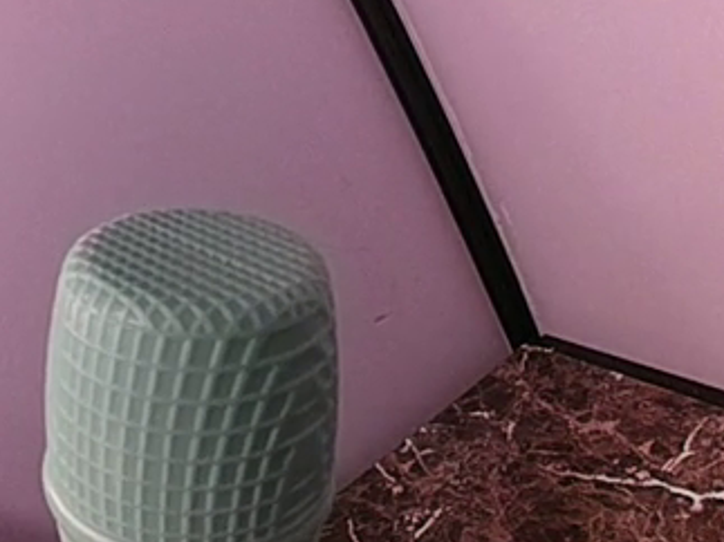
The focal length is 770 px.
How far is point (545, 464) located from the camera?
0.684 metres

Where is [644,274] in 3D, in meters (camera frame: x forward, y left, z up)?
(0.690, -0.265, -0.002)

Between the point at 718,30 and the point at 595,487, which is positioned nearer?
the point at 718,30

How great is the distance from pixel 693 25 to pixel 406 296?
1.525ft

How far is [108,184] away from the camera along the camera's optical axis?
69.2 centimetres

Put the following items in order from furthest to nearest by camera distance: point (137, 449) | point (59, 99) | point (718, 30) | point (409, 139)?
point (409, 139) → point (59, 99) → point (718, 30) → point (137, 449)

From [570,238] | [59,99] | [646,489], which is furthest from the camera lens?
[570,238]

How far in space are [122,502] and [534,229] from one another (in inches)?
30.58

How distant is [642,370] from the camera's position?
739mm

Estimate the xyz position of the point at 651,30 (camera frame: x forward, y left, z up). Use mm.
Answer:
(525, -215, 179)

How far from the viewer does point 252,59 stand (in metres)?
0.744

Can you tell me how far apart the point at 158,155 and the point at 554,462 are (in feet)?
1.549

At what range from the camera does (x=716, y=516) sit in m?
0.535

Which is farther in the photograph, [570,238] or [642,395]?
[570,238]

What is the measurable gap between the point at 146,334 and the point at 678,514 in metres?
0.595

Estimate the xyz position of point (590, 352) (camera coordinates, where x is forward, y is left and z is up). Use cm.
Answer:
(80.6, -24.8, -8.7)

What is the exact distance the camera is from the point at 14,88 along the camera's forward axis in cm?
63.7

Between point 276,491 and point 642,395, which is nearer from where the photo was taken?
point 276,491

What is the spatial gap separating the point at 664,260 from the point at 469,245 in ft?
0.911

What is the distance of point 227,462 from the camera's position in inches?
2.47

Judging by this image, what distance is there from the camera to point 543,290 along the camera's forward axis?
860mm

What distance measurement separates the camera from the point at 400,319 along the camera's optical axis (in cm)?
86.5

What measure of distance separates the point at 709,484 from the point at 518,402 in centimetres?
25.5
